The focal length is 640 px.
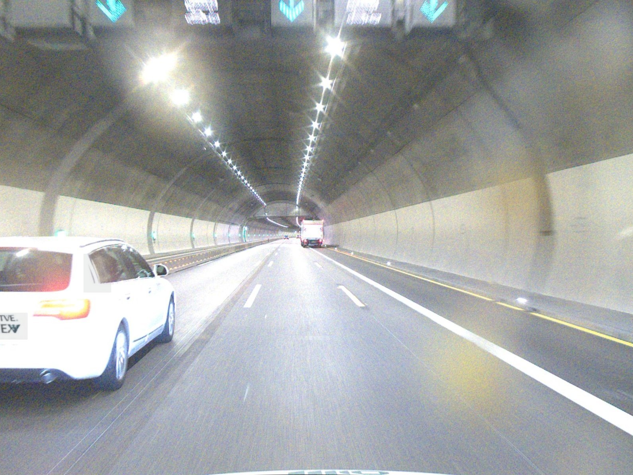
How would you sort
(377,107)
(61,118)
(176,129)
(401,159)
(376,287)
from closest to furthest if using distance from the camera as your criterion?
(376,287), (61,118), (377,107), (401,159), (176,129)

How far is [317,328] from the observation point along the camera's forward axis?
1082cm

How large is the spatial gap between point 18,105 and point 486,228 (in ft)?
51.3

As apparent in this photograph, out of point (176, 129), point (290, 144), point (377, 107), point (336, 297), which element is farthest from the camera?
point (290, 144)

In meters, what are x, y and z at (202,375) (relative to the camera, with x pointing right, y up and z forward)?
(-1.25, -1.45, 7.03)

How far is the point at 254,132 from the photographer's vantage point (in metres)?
43.1

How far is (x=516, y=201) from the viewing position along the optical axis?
63.0ft

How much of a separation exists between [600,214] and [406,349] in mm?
7626

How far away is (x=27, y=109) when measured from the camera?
1994cm

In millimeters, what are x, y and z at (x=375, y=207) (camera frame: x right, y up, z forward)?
(4351, 2119, 46993)

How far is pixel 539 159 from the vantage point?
54.8 ft

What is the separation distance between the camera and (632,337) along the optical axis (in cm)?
981

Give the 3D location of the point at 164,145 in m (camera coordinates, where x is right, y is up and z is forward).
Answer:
(-8.60, 4.99, 36.04)

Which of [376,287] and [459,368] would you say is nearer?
[459,368]

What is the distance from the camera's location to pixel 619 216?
13451mm

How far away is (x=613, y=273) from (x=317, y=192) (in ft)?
216

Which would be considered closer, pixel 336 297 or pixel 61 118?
pixel 336 297

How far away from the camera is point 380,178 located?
128ft

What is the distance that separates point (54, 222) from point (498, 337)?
2223 cm

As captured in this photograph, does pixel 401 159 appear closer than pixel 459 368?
No

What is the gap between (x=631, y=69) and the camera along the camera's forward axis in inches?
449

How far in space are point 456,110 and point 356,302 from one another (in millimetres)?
7897

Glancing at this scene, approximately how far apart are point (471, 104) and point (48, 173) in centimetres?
1629
